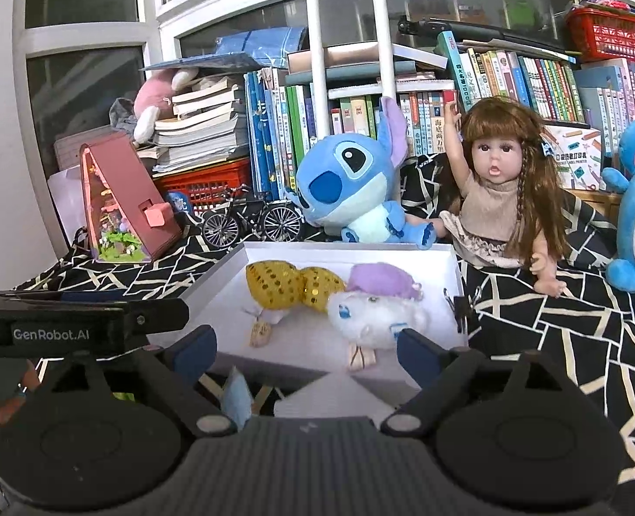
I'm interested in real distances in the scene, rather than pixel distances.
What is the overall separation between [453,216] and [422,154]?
0.118 metres

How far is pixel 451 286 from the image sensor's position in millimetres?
340

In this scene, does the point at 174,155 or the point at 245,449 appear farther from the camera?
the point at 174,155

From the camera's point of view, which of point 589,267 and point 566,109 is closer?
point 589,267

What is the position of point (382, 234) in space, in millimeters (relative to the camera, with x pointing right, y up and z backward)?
(85, 31, -420)

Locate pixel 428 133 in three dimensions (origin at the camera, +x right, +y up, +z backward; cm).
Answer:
(17.6, 19.5, -46.8)

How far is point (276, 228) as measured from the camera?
54.0 cm

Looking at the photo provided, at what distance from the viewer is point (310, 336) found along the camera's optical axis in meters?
0.314

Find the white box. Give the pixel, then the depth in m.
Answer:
(456, 275), 0.339 m

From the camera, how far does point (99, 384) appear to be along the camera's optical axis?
0.062m

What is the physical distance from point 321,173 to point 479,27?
1.252 feet

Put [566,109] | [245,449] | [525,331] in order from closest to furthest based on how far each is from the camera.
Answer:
[245,449] < [525,331] < [566,109]

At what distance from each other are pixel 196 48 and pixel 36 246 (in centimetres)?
64.9

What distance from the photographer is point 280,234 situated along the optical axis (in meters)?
0.542

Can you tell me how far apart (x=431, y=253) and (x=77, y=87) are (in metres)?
0.828

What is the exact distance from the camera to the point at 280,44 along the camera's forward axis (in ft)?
1.968

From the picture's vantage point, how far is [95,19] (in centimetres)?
51.3

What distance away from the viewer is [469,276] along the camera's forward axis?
0.375 m
